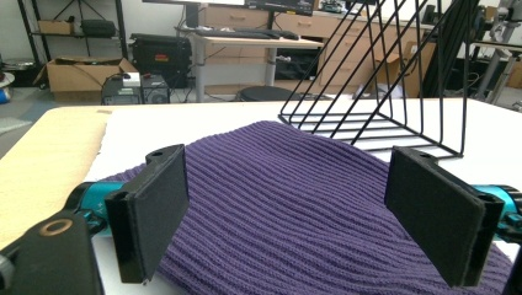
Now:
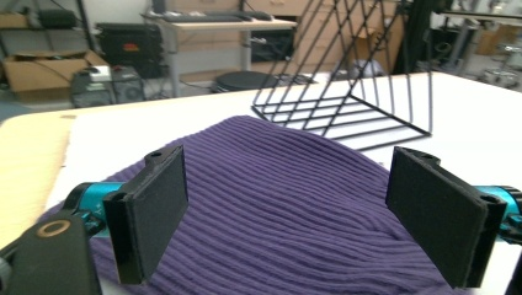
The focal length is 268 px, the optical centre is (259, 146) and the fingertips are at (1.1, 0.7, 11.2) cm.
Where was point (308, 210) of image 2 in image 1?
[337, 213]
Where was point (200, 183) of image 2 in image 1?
[228, 178]
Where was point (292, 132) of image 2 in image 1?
[320, 138]
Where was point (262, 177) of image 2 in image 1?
[290, 178]
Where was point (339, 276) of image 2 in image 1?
[370, 279]
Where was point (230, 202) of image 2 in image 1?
[258, 198]
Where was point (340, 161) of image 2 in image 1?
[368, 170]
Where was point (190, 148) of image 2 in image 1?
[219, 145]
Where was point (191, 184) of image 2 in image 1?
[220, 179]
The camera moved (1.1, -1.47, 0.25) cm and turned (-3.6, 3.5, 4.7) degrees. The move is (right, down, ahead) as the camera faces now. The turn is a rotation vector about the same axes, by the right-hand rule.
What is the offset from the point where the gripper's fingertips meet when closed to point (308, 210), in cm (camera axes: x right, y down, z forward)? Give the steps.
In image 1: (337, 213)
Lens distortion: small
Corrected for the turn = (337, 213) rotated by (3.6, -3.5, -4.7) degrees = (323, 189)
Shift in y = 189 - 210 = -21 px
Pixels from centre = 189 - 146 = 43 px
Depth = (focal length × move down - pixels from centre × move ahead) / shift = (268 × (-1.47) - 43 × 0.25) / (-21) = (-393.96 - 10.75) / (-21) = -404.71 / (-21) = 19.3 cm
Right of the camera = (x - centre x) × depth / focal length = (308 - 259) × 19.3 / 268 = 3.5 cm
Down from the camera = (y - centre y) × depth / focal length = (210 - 146) × 19.3 / 268 = 4.6 cm
Offset = (right, down, depth) - fingertips = (3.5, 4.6, 19.3) - (1.1, 0.7, 11.2) = (2.4, 3.9, 8.1) cm
Between the fingers? no
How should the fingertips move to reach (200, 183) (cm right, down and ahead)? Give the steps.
In image 1: (228, 178)
Lens distortion: small
Corrected for the turn = (228, 178) rotated by (3.6, -3.5, -4.7) degrees = (214, 164)
Shift in y = 164 - 183 = -19 px
Pixels from centre = 164 - 146 = 18 px
Depth = (focal length × move down - pixels from centre × move ahead) / shift = (268 × (-1.47) - 18 × 0.25) / (-19) = (-393.96 - 4.5) / (-19) = -398.46 / (-19) = 21.0 cm
Right of the camera = (x - centre x) × depth / focal length = (200 - 259) × 21.0 / 268 = -4.6 cm
Down from the camera = (y - centre y) × depth / focal length = (183 - 146) × 21.0 / 268 = 2.9 cm
Offset = (right, down, depth) - fingertips = (-4.6, 2.9, 21.0) - (1.1, 0.7, 11.2) = (-5.7, 2.2, 9.8) cm
Between the fingers? no
